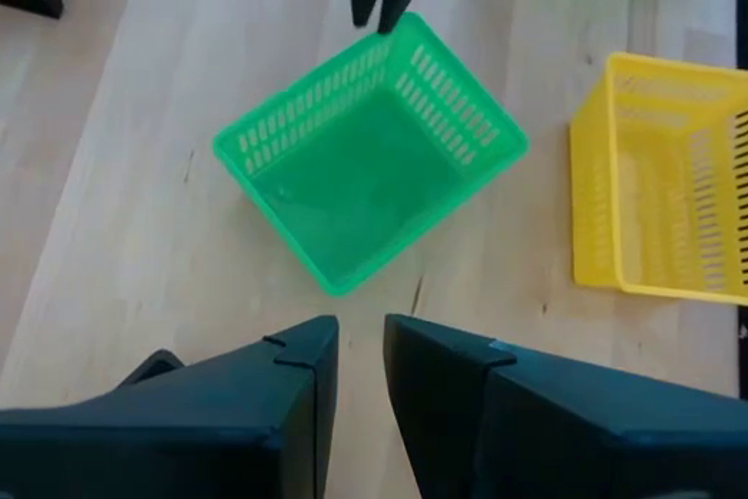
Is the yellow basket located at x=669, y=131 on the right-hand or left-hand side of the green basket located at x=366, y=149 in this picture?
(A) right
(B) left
A

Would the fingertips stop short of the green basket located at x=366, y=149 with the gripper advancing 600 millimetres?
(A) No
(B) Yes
A

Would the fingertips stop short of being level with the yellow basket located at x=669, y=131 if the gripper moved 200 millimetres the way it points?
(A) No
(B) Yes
B

